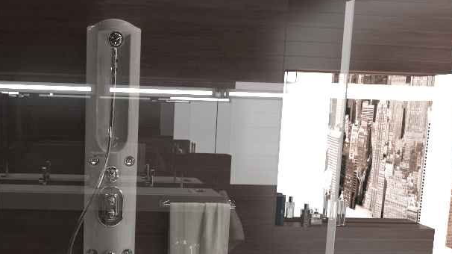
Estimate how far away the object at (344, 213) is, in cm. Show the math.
Edges: (344, 197), (343, 225)
True size ≈ 17.6 cm
Size in the image = sqrt((344 - 343)^2 + (225 - 197)^2) = 28 px
Focal length ≈ 660 px
Depth = focal length * true size / size in the image = 660 * 17.6 / 28 = 414.9 cm
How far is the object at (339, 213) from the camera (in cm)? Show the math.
Edges: (341, 197), (340, 226)
True size ≈ 17.5 cm
Size in the image = sqrt((341 - 340)^2 + (226 - 197)^2) = 29 px
Depth = focal length * true size / size in the image = 660 * 17.5 / 29 = 398.3 cm
